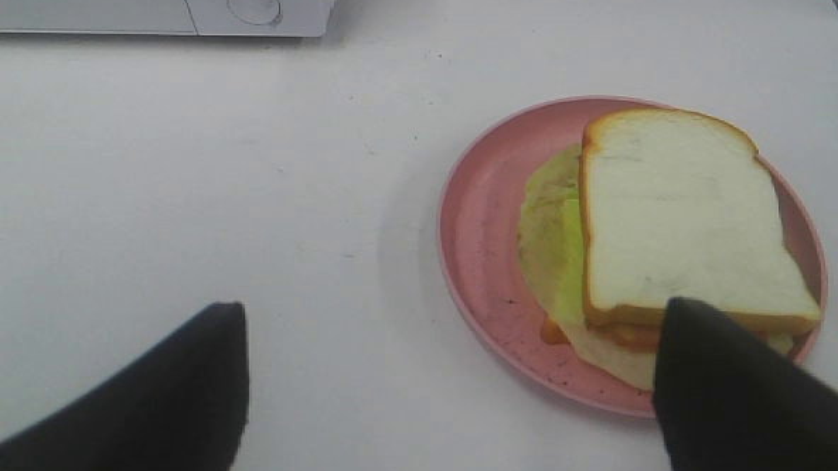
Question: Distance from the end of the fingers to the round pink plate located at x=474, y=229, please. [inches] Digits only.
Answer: 11.9

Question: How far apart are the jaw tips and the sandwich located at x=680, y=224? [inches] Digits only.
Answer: 10.9

